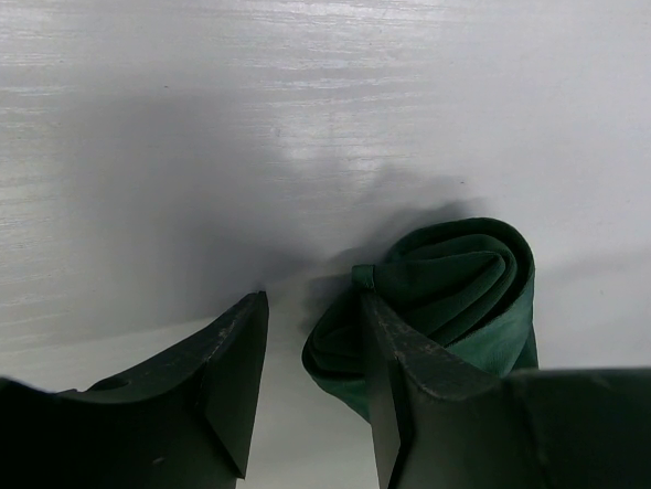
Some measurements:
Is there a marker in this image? No.
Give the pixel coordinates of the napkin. 458,290
